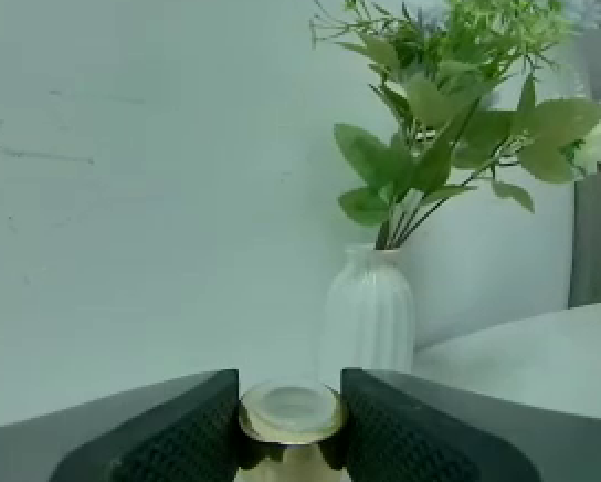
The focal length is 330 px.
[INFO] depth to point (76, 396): 6.7 inches
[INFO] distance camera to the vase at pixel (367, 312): 8.0 inches
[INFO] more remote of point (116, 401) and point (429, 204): point (429, 204)
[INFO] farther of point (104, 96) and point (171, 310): point (171, 310)
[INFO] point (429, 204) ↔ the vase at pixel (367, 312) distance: 3.3 inches
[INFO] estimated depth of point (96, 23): 6.1 inches
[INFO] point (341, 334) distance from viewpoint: 8.3 inches
